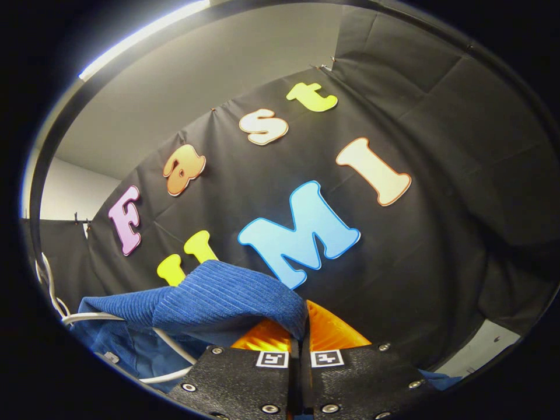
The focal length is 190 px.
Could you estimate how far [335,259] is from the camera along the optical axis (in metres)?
0.534

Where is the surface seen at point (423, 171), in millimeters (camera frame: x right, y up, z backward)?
(552, 176, -552)

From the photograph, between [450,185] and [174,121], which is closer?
[450,185]

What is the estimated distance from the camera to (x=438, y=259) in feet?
1.535

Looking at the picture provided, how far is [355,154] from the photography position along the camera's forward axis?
2.015ft

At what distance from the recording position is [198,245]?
597 mm

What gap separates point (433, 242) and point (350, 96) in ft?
2.711

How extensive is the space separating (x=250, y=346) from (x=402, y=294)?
2.040ft

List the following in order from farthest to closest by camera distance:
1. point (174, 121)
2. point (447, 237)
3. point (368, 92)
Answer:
point (174, 121) > point (368, 92) > point (447, 237)

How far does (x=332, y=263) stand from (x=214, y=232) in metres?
0.403

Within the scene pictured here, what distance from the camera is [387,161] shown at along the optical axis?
1.942ft

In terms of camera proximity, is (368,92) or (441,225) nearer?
(441,225)

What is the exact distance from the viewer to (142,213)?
67.3 cm

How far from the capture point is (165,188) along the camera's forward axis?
0.686 metres

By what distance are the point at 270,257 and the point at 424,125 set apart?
80.0 centimetres

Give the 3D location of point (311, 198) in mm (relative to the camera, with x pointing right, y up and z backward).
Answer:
(101, 42, -596)

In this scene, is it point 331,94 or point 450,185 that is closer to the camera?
point 450,185

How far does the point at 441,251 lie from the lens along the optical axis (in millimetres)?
474

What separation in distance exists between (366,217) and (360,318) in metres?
0.388

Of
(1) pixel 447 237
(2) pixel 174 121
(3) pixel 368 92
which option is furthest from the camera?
(2) pixel 174 121

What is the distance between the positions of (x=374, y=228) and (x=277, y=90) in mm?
869

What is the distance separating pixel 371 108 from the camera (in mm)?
659

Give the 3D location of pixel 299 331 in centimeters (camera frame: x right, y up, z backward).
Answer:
(1.0, -8.5, -9.2)
